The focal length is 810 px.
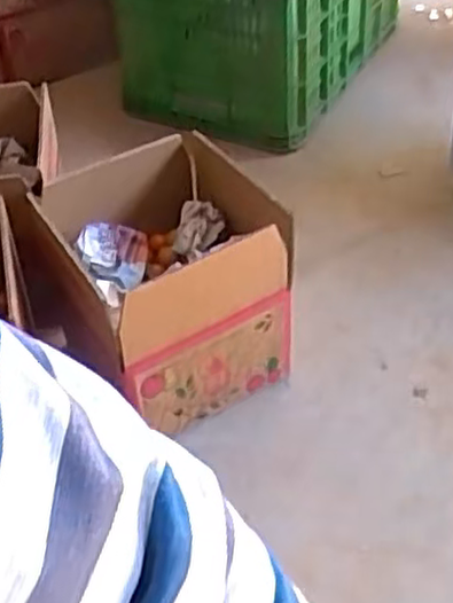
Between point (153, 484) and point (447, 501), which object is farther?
point (447, 501)

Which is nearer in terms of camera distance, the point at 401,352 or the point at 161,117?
the point at 401,352

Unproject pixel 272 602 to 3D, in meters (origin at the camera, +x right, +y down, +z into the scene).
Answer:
(0.016, 0.108, 0.302)

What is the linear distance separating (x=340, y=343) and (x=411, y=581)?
0.953ft

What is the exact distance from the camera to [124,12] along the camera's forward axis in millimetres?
1326

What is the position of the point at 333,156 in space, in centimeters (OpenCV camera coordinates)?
(16.6, -22.7, 127.1)

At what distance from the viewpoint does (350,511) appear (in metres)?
0.86

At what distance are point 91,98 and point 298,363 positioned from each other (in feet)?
2.33

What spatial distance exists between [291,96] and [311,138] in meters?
0.08

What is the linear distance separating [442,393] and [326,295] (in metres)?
0.20

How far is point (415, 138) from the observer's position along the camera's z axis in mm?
1245

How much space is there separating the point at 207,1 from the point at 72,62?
329mm

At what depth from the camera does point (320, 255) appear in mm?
1130

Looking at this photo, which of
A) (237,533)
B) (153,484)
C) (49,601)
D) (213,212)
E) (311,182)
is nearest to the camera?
(49,601)

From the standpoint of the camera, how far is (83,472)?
0.25 m

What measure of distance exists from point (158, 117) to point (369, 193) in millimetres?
408

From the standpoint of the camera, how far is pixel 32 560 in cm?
23.0

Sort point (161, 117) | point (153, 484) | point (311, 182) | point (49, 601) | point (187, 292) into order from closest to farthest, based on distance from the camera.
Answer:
point (49, 601) < point (153, 484) < point (187, 292) < point (311, 182) < point (161, 117)

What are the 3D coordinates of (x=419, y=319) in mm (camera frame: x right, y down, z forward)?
(237, 21, 1025)

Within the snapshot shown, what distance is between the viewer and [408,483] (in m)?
0.88

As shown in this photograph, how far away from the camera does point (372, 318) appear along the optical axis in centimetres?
103.2

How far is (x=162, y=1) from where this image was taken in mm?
1241

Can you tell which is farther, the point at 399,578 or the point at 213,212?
the point at 213,212
